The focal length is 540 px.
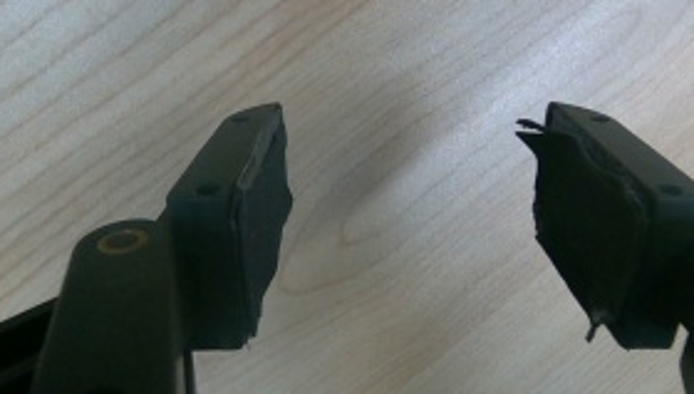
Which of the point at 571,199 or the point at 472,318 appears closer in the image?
the point at 571,199

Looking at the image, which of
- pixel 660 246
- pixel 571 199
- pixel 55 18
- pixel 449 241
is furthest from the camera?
pixel 449 241

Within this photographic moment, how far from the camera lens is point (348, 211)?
14.8 centimetres

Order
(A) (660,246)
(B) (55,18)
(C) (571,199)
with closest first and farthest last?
(A) (660,246), (C) (571,199), (B) (55,18)

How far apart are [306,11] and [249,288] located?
0.080 metres

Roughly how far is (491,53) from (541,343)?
0.287ft

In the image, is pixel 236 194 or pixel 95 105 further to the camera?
pixel 95 105

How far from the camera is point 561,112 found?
103 millimetres

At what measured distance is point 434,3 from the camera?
137 mm

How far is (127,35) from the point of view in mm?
133

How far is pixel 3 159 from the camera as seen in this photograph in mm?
138

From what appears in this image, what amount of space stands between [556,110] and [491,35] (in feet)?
0.143

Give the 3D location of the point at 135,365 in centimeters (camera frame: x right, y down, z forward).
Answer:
(-2.2, 1.7, 5.8)

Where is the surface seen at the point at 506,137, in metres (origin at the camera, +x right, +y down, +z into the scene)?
(0.045, -0.017, 0.147)

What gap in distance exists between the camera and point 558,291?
6.25 inches

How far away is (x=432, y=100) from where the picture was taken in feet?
0.468

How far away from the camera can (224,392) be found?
0.157 metres

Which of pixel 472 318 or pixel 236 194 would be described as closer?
pixel 236 194

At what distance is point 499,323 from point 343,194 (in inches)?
2.40

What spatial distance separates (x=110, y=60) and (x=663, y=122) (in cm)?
15.2

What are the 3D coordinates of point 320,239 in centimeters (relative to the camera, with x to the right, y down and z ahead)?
(-0.7, 1.1, 14.9)

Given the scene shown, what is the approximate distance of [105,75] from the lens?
0.135 m

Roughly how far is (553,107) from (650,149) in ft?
0.083
